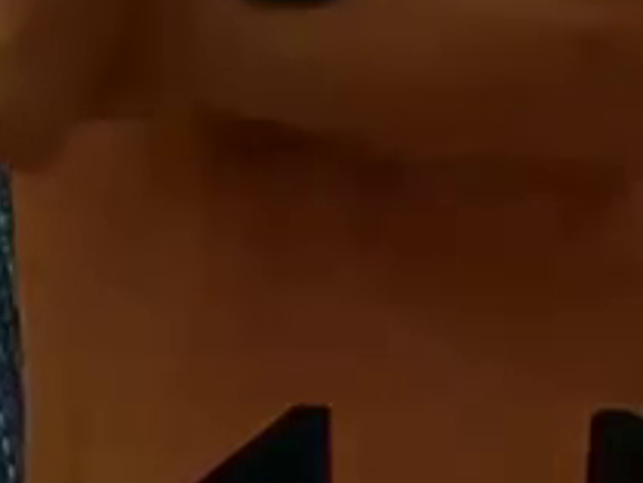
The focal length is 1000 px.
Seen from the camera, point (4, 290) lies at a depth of 191 millimetres.
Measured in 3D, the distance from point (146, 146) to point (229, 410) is 54 millimetres.
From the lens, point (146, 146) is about 188 millimetres away.
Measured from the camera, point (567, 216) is 184 millimetres away.
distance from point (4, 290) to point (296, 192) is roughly 59 millimetres
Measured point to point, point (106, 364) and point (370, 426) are 47 millimetres apart.
